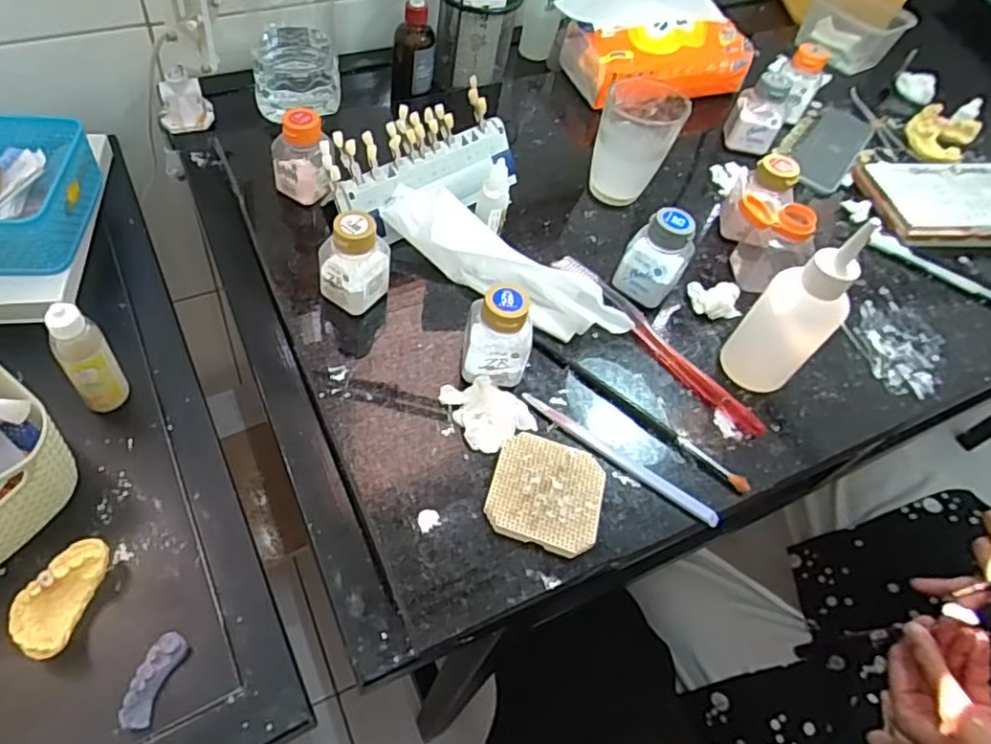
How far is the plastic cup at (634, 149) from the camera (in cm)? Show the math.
Opposite edges: (662, 82), (595, 199)
Actual size ≈ 11.8 cm
Apparent size = √((662 − 595)² + (199 − 82)²) = 135 px
Focal length ≈ 640 px
Depth = focal length × actual size ÷ apparent size = 640 × 11.8 ÷ 135 = 55.9 cm
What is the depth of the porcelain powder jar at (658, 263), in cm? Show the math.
Opposite edges: (686, 211), (632, 301)
Actual size ≈ 8.0 cm
Apparent size = √((686 − 632)² + (301 − 211)²) = 105 px
Depth = focal length × actual size ÷ apparent size = 640 × 8.0 ÷ 105 = 48.8 cm
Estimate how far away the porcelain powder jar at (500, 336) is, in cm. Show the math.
Opposite edges: (507, 284), (492, 383)
Actual size ≈ 6.7 cm
Apparent size = √((507 − 492)² + (383 − 284)²) = 100 px
Depth = focal length × actual size ÷ apparent size = 640 × 6.7 ÷ 100 = 42.9 cm
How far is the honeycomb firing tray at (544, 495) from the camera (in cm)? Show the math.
Opposite edges: (491, 479), (600, 514)
Actual size ≈ 7.1 cm
Apparent size = √((600 − 491)² + (514 − 479)²) = 114 px
Depth = focal length × actual size ÷ apparent size = 640 × 7.1 ÷ 114 = 39.9 cm
